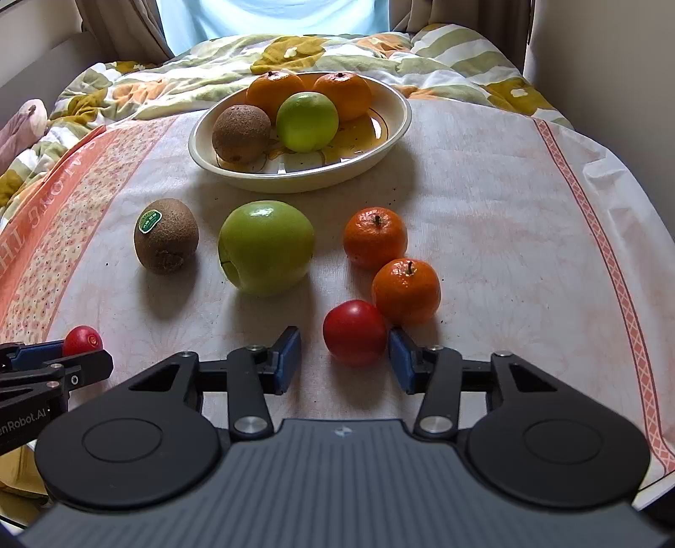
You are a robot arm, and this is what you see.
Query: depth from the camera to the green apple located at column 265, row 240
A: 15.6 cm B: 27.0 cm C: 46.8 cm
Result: A
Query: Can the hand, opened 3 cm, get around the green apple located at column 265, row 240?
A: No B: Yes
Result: A
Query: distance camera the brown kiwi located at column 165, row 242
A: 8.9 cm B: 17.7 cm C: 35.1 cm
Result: B
